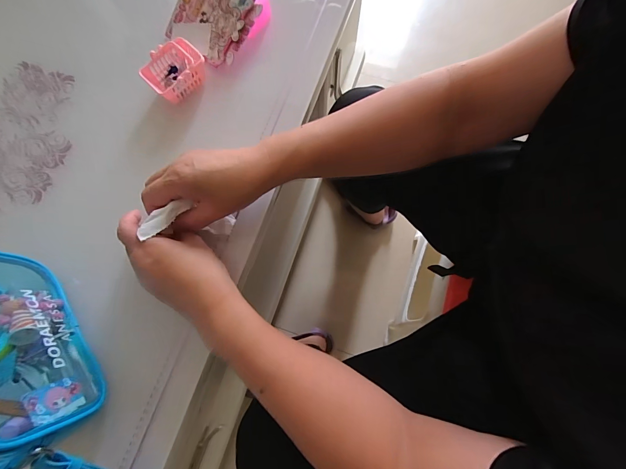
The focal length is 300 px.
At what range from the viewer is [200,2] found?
380 millimetres

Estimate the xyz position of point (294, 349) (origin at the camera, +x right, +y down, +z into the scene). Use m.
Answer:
(-0.016, 0.101, 0.262)

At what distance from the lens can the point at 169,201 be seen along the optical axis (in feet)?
0.93

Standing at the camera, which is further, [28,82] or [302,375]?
[28,82]

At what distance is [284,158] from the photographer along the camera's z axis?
0.28 m

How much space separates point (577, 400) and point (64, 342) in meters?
0.40

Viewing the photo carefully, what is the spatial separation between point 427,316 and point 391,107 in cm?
42.1

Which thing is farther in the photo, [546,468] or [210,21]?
[210,21]

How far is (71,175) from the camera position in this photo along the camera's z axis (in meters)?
0.36

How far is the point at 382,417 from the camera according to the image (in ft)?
0.81

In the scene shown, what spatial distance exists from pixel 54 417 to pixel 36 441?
0.03m

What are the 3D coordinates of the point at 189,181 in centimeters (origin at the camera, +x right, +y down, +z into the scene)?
(-11.2, -4.8, 27.1)

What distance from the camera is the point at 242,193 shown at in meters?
0.29

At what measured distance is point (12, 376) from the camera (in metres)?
0.25

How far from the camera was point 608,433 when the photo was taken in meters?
0.15

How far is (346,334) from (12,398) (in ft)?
2.06

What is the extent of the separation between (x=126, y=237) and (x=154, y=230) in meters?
0.03

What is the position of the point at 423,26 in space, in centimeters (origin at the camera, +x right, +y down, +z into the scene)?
(38.3, -72.2, 103.9)

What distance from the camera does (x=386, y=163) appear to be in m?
0.32

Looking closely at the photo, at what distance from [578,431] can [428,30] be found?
1.23 m

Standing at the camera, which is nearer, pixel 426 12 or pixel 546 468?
pixel 546 468

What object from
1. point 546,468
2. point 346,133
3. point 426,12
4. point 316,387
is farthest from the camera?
point 426,12

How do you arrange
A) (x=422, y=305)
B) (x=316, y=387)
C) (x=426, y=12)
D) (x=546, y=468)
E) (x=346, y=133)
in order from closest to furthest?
(x=546, y=468) → (x=316, y=387) → (x=346, y=133) → (x=422, y=305) → (x=426, y=12)
